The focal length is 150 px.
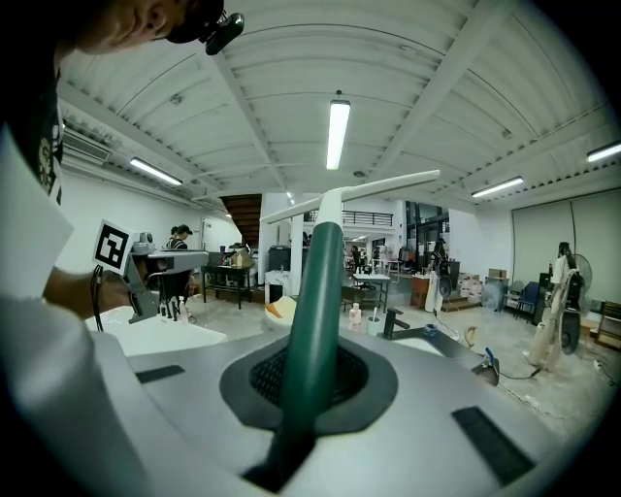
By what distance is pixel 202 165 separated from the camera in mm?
2313

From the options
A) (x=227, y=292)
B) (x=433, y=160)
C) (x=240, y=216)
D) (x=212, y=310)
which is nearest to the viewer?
(x=433, y=160)

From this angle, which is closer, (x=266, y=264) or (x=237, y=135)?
(x=237, y=135)

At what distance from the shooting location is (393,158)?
1832mm

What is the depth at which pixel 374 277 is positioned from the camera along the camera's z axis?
9.607ft

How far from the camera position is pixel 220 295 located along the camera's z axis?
3215 mm

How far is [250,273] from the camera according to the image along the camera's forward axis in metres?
3.460

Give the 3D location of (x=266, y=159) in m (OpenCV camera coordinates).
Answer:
(-0.750, -1.491, 2.103)

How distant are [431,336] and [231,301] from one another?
362.0cm

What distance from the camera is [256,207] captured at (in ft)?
13.318

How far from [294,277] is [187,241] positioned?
3.724 meters

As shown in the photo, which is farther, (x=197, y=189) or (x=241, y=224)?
(x=241, y=224)

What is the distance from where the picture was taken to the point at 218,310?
256.8 centimetres

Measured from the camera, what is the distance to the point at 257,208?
4088 mm

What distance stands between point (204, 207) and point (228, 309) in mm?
3653

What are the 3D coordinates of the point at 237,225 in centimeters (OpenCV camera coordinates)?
(-255.5, -86.4, 462.4)

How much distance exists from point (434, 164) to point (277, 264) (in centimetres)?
388.7
